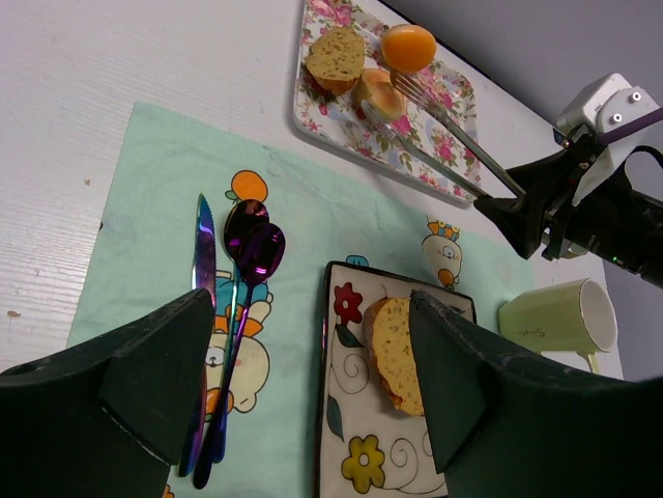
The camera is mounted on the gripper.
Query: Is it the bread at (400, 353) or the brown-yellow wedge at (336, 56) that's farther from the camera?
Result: The brown-yellow wedge
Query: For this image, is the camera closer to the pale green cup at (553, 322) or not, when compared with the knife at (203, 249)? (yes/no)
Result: No
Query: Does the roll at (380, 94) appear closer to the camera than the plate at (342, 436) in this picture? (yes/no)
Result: No
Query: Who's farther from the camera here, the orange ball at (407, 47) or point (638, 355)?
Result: Point (638, 355)
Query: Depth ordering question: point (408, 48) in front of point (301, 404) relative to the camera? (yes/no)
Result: No
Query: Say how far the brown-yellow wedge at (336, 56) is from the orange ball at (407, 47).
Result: 11.9 cm
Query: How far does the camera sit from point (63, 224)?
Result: 28.6 cm
